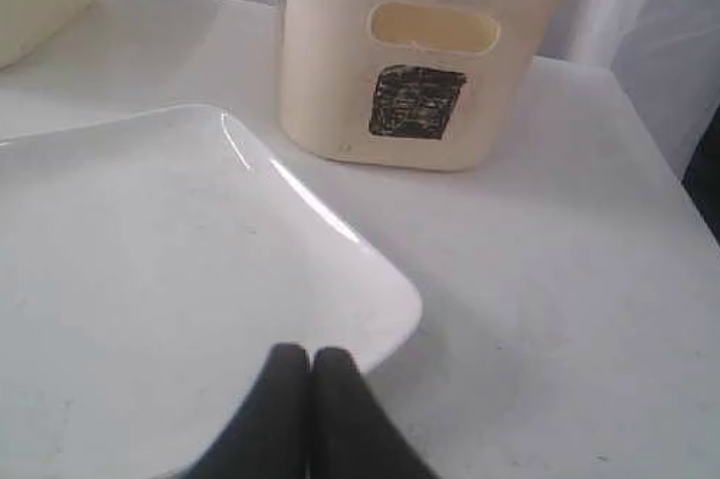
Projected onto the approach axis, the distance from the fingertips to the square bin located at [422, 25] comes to 366 millimeters.
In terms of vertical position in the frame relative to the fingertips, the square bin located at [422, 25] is further up.
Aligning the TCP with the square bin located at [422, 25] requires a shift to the right.
